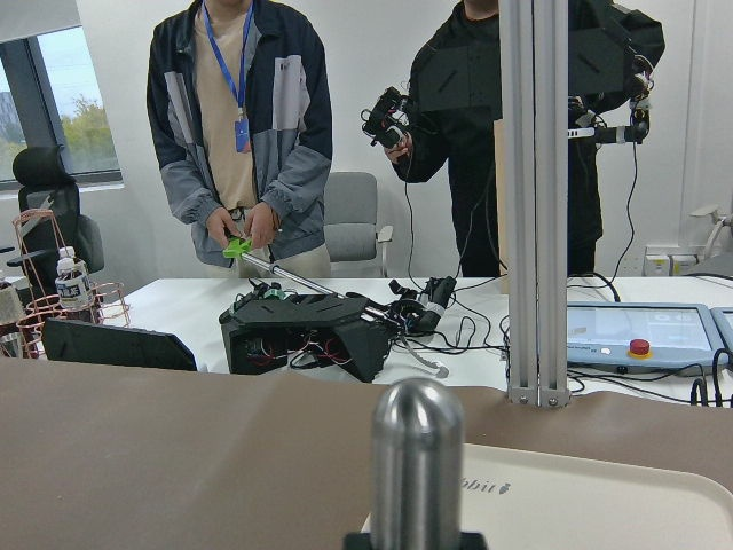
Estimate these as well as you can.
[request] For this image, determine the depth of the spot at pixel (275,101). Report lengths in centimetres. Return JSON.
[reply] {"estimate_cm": 139.9}
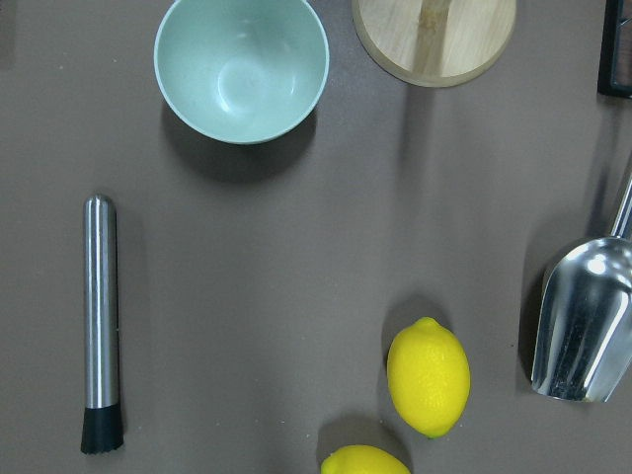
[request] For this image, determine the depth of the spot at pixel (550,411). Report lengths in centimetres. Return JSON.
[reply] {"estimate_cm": 40.4}
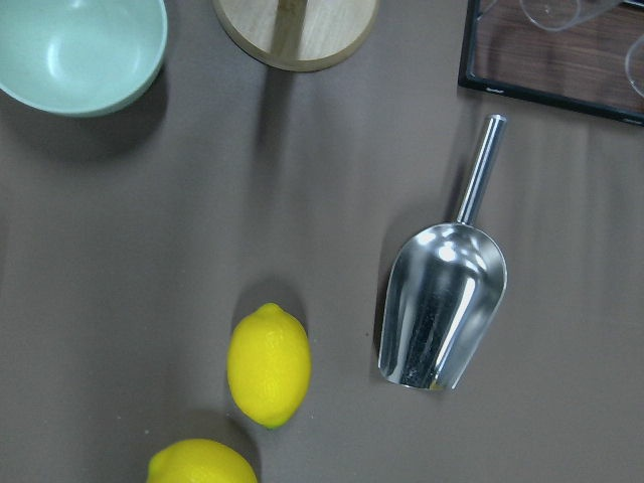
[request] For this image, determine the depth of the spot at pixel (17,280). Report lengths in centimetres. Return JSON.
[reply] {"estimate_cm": 36.7}
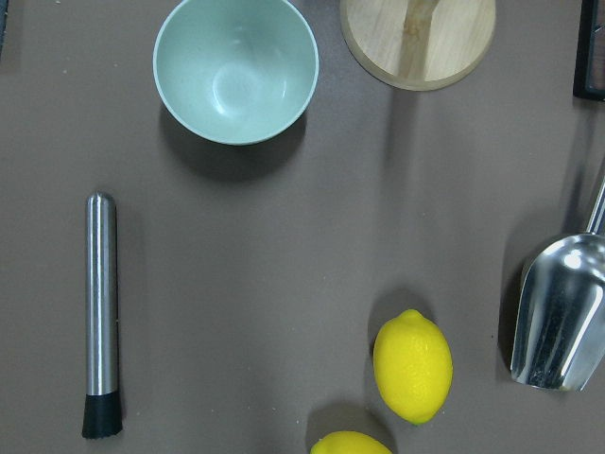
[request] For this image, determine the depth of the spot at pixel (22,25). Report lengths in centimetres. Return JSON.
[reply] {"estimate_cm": 40.6}
